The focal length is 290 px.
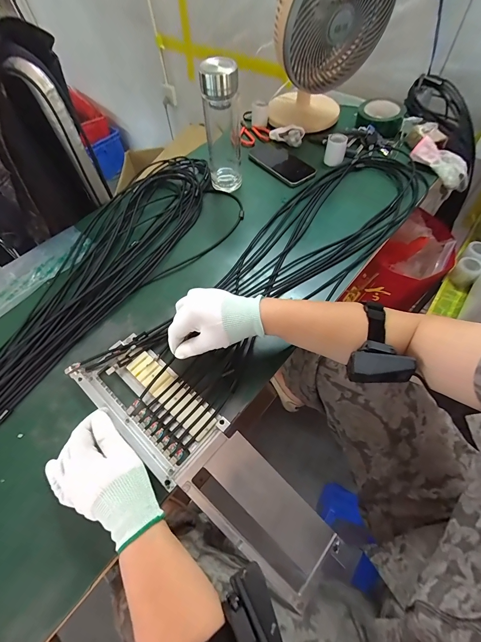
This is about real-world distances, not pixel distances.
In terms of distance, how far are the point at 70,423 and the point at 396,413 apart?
434 mm

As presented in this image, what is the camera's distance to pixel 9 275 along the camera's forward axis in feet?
1.698

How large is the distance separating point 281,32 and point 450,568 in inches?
31.74

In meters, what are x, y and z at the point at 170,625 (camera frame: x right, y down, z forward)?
(-0.059, 0.259, 0.248)

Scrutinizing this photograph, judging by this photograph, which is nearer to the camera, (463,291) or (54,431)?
(54,431)

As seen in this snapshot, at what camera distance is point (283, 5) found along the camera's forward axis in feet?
1.683

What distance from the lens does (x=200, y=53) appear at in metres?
1.186

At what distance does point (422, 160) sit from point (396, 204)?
0.484 ft

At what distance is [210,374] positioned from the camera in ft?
1.312

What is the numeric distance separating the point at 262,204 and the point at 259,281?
0.194m

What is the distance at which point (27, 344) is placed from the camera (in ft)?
1.430

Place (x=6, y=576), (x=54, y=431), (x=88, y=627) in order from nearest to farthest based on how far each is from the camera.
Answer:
(x=6, y=576) < (x=54, y=431) < (x=88, y=627)

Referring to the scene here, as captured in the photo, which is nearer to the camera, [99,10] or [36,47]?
[36,47]

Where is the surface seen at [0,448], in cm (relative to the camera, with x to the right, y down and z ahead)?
(-29.9, 16.0, 36.5)

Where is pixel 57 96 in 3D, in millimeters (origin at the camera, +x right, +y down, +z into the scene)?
(-290, -356, 463)

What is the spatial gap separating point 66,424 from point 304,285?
1.303 ft

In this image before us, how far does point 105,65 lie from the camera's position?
1.649 metres

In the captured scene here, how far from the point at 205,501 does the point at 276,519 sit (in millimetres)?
88

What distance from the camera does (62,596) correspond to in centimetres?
29.5

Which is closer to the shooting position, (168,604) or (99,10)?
(168,604)

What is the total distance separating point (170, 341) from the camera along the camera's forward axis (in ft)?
1.247

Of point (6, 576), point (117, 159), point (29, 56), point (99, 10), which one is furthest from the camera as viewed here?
point (117, 159)

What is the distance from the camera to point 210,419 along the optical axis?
0.370 meters
